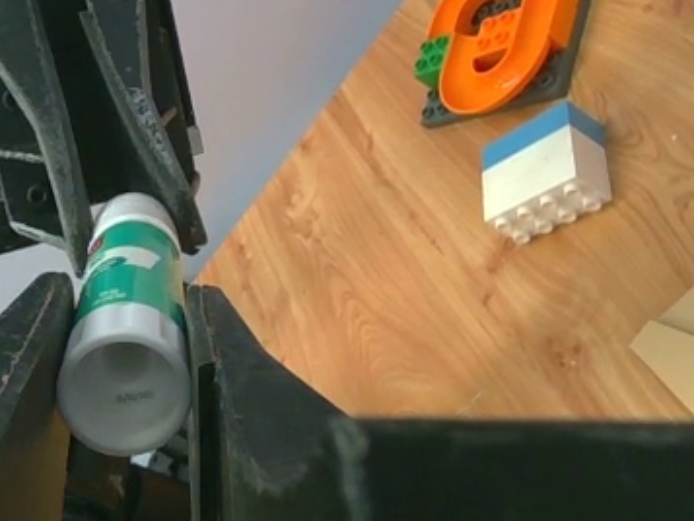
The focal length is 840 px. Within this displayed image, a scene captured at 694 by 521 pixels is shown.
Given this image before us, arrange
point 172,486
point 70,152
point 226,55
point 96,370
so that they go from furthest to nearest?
point 226,55
point 172,486
point 70,152
point 96,370

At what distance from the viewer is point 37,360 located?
101 mm

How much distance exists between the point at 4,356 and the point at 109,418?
0.87 inches

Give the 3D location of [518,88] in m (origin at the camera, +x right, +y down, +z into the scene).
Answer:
(0.108, -0.113, 0.573)

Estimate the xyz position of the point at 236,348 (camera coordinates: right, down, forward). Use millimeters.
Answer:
(-14, 11, 106)

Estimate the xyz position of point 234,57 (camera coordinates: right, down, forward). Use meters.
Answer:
(-0.110, -0.199, 0.804)

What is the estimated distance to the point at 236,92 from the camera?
825 millimetres

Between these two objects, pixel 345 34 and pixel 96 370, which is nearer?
pixel 96 370

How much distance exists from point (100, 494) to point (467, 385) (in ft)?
0.931

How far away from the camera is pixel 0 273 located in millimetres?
857

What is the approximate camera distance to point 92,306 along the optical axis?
124 mm

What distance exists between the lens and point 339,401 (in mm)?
620

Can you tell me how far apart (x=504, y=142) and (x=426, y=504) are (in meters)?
0.530

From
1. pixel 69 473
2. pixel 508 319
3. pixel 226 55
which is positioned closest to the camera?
pixel 508 319

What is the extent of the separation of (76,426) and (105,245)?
0.143 feet

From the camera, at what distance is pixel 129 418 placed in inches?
4.62

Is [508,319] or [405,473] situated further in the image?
[508,319]

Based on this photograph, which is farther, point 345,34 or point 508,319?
point 345,34

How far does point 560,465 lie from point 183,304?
105 millimetres

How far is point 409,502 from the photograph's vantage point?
0.034m

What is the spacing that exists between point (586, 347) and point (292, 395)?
0.412 metres

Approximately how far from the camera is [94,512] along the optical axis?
2.015 feet

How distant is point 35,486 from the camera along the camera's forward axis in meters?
0.099
